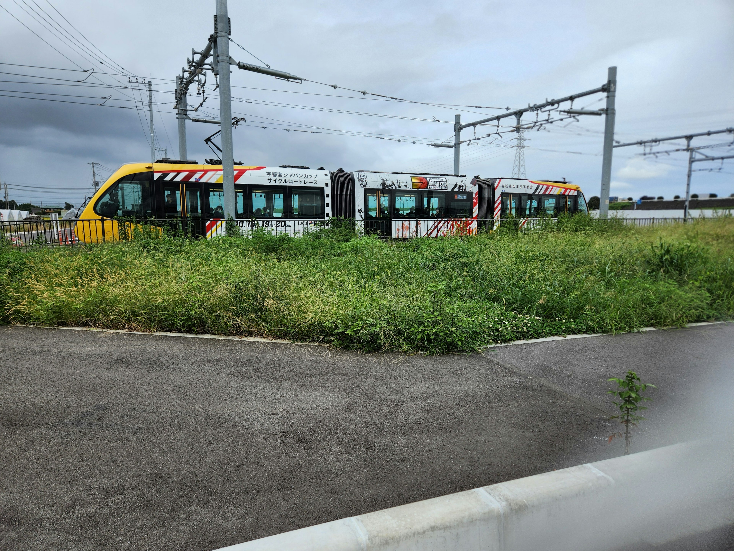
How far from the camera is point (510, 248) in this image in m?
9.50

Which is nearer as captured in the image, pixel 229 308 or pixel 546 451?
pixel 546 451

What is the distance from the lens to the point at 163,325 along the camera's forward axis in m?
6.26

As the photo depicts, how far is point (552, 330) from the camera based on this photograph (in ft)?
19.4

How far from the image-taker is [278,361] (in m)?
4.85

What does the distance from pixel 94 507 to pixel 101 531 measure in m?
0.24

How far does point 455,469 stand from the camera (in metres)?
2.82

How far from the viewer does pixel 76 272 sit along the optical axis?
739cm

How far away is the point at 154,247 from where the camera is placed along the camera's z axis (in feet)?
30.5

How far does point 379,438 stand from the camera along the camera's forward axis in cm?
320

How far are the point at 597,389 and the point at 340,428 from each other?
2566 millimetres

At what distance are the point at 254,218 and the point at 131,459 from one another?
1199 centimetres

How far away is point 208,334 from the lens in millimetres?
5953

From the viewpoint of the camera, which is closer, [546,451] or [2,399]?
[546,451]

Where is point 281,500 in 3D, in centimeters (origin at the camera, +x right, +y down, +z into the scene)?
(-50, 132, 251)

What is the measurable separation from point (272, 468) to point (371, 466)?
0.66 metres

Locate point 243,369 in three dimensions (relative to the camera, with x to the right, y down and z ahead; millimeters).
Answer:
(-1335, 1015, 4602)

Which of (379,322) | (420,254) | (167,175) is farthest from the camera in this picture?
(167,175)

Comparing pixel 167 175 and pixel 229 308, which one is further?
pixel 167 175

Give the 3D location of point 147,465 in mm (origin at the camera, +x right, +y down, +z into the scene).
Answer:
(-1464, 1269, 2846)

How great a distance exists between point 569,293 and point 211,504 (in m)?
6.01

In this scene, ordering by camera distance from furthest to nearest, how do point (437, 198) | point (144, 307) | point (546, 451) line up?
point (437, 198) → point (144, 307) → point (546, 451)

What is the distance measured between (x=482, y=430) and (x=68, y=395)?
374 cm
